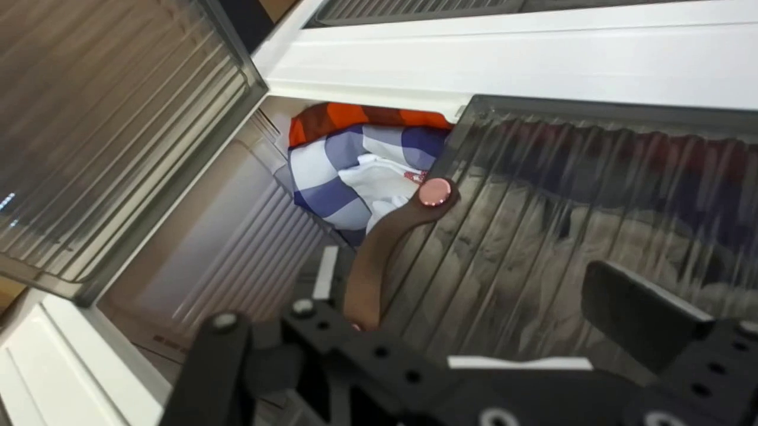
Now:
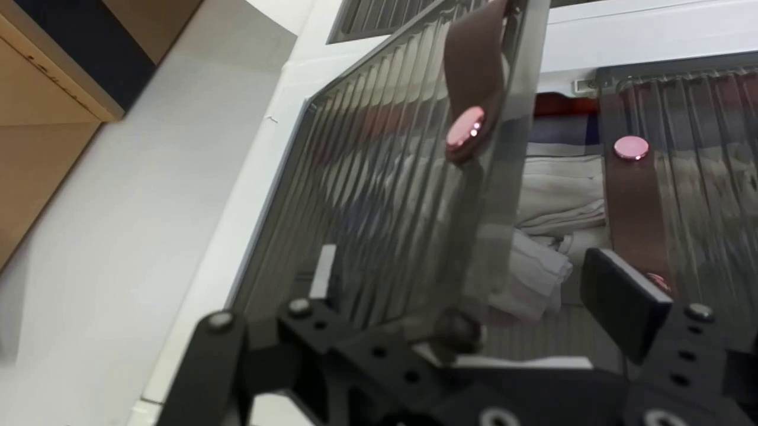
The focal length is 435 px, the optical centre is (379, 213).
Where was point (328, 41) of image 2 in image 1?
[303, 26]
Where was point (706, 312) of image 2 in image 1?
on the gripper
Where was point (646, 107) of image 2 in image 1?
[491, 150]
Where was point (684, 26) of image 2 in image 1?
[587, 57]
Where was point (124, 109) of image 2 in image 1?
[237, 61]
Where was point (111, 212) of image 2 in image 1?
hidden
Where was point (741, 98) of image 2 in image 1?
[591, 160]
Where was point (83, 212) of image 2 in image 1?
hidden
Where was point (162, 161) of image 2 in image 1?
hidden
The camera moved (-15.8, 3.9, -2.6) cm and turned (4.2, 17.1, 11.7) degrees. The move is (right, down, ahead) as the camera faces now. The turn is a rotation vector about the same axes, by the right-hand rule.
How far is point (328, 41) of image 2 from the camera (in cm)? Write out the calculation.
In image 1: (303, 26)
Lens distortion: small
Corrected for the turn = (303, 26) rotated by (-4.2, -17.1, -11.7) degrees = (124, 78)
Parallax in x = 124 - 328 = -204 px
Pixels from centre = 124 - 379 = -255 px
Depth = (focal length × move right - pixels from centre × move ahead) / parallax = (435 × (-15.8) - (-255) × (-2.6)) / (-204) = (-6873 - 663) / (-204) = -7536 / (-204) = 36.9 cm
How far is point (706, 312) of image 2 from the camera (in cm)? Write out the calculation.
In image 1: it moves with the camera, so can't triangulate
Depth by eye ≈ 11.5 cm
